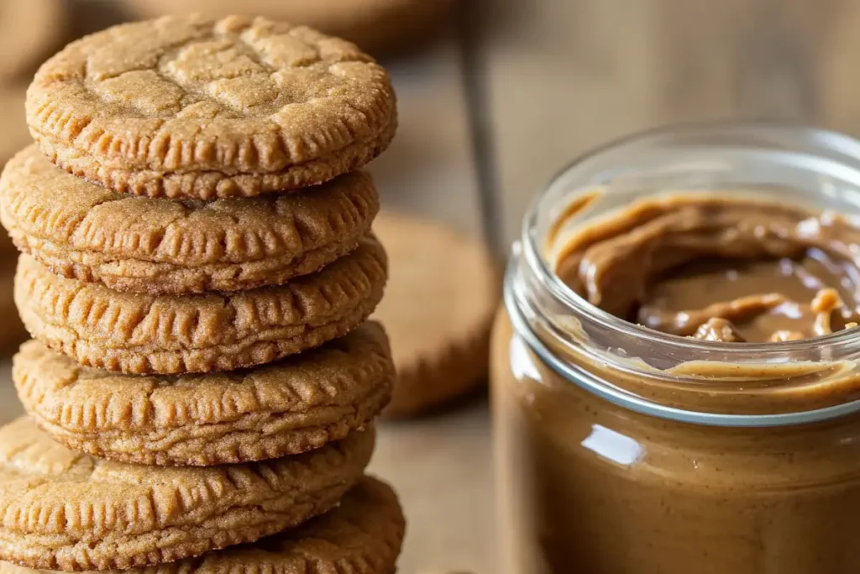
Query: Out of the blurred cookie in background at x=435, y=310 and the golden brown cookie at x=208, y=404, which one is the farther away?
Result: The blurred cookie in background
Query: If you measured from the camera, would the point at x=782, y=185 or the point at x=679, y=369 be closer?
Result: The point at x=679, y=369
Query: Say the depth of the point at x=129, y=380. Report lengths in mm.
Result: 281 millimeters
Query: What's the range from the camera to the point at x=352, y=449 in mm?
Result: 296 millimeters
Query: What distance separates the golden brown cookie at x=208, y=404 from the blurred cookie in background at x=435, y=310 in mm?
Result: 165 millimeters
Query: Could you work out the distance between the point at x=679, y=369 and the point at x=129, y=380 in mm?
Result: 92 millimeters
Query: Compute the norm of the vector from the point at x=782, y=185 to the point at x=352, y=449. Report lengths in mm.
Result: 125 millimeters
